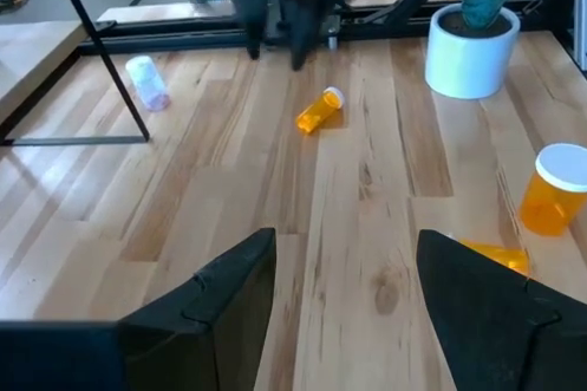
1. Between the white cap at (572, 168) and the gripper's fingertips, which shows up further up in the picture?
In the picture, the white cap at (572, 168) appears further up.
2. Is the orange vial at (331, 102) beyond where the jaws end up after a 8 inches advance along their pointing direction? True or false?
true
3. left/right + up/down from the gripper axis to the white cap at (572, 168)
It's 7.0 inches to the right and 1.3 inches down.
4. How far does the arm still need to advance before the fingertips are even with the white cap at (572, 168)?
6.8 inches along the approach axis.
